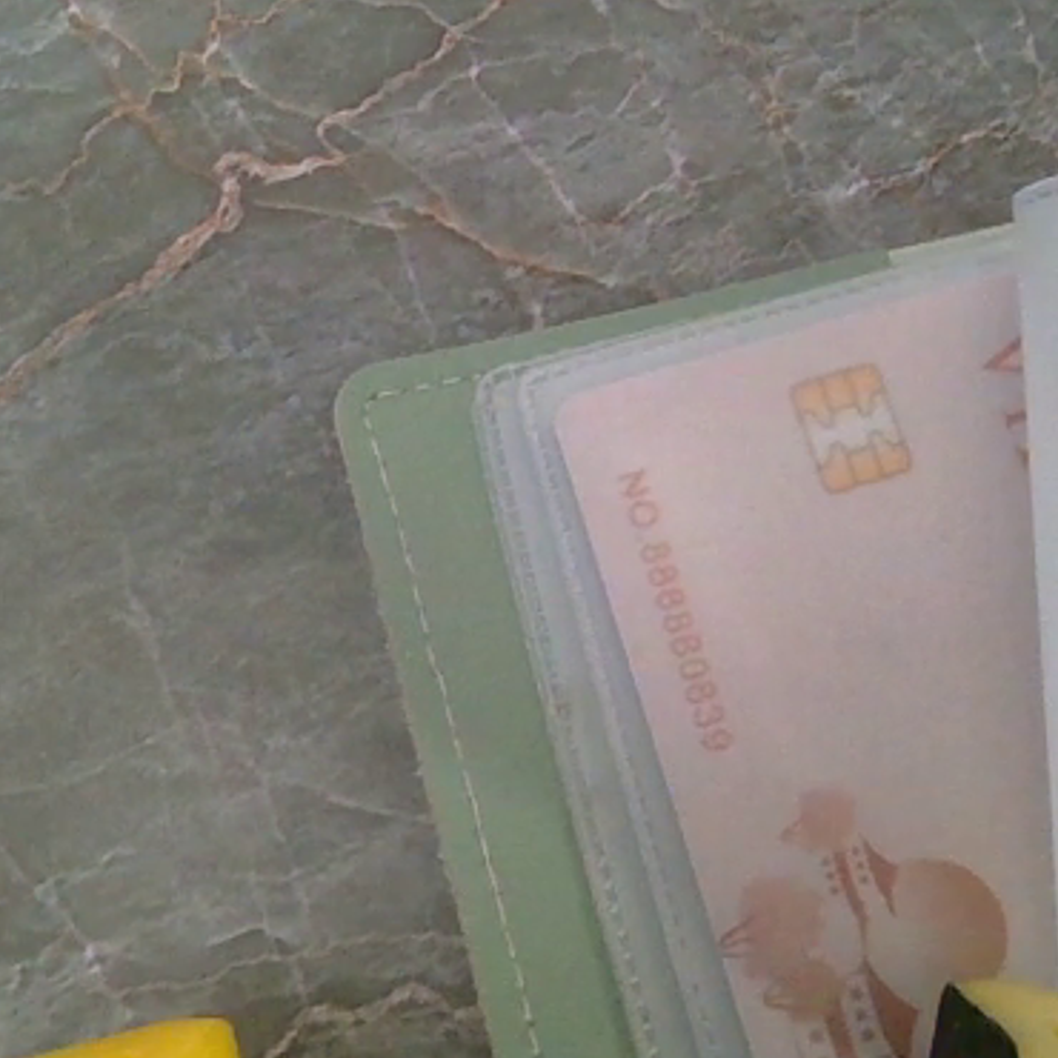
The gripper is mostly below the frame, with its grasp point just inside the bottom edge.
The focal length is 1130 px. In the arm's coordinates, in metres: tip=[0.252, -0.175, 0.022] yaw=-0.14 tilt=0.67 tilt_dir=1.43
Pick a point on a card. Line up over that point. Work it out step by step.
Card: at (802, 498)
Where the gripper would land: (585, 1026)
Offset right in the picture ≈ 0.021 m
Offset up in the picture ≈ 0.048 m
Picture right, in the arm's axes = (cos(yaw), sin(yaw)) = (cos(-0.14), sin(-0.14)) = (0.990, -0.140)
Picture up, in the arm's axes = (-sin(yaw), cos(yaw)) = (0.140, 0.990)
Move = offset right × picture right + offset up × picture up = 0.021 × (0.990, -0.140) + 0.048 × (0.140, 0.990) = (0.028, 0.045) m
New position = tip + move = (0.252, -0.175) + (0.028, 0.045) = (0.280, -0.130) m
Distance to move = √(0.028² + 0.045²) = 0.053 m
Lined up before the move (within 0.02 m)? 0.053 ≥ 0.02, so no
